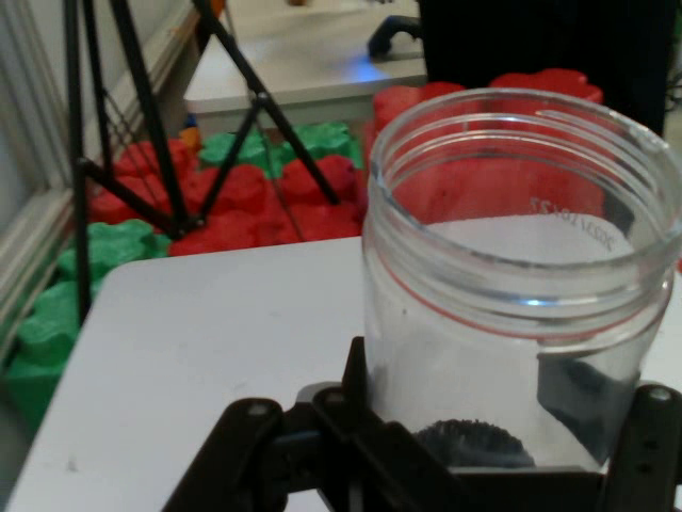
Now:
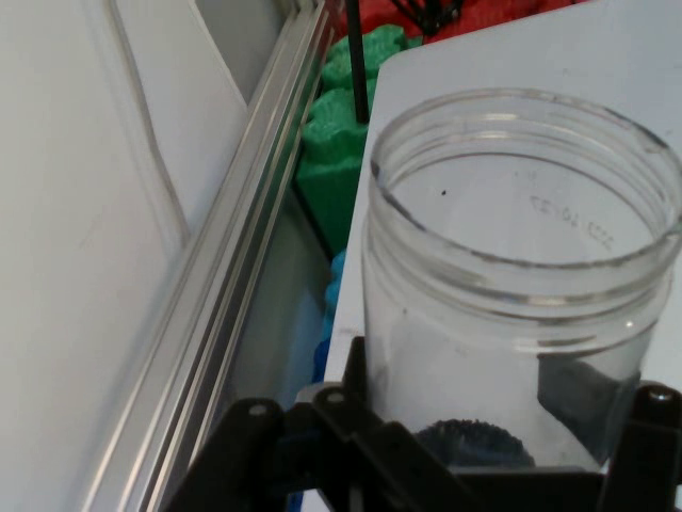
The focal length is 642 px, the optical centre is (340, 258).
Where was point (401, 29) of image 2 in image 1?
[150, 226]
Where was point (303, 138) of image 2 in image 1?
[18, 334]
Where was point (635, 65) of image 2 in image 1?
[335, 316]
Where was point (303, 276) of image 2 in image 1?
[3, 487]
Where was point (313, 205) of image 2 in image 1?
[23, 407]
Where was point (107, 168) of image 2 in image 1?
out of view
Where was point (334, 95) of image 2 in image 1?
[64, 289]
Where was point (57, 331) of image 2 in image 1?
out of view
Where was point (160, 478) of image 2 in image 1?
out of view
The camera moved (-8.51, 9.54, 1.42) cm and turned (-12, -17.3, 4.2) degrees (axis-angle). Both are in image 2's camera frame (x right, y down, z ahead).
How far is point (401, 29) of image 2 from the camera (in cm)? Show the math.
In image 1: (150, 226)
Lens distortion: small
Corrected for the turn = (150, 226) rotated by (12, 17.3, -4.2) degrees = (340, 98)
Disparity in y = 98 - 29 = 69 px
Pixels from centre = 98 - 258 = -160 px
Depth = (focal length · move down - pixels from centre · move ahead) / disparity = (642 · 9.54 - (-160) · 1.42) / 69 = (6124.68 - (-227.2)) / 69 = 6351.88 / 69 = 92.1 cm
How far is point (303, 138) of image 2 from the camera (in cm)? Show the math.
In image 1: (18, 334)
Lens distortion: small
Corrected for the turn = (18, 334) rotated by (12, 17.3, -4.2) degrees = (237, 212)
Disparity in y = 212 - 138 = 74 px
Pixels from centre = 212 - 258 = -46 px
Depth = (focal length · move down - pixels from centre · move ahead) / disparity = (642 · 9.54 - (-46) · 1.42) / 74 = (6124.68 - (-65.32)) / 74 = 6190 / 74 = 83.6 cm
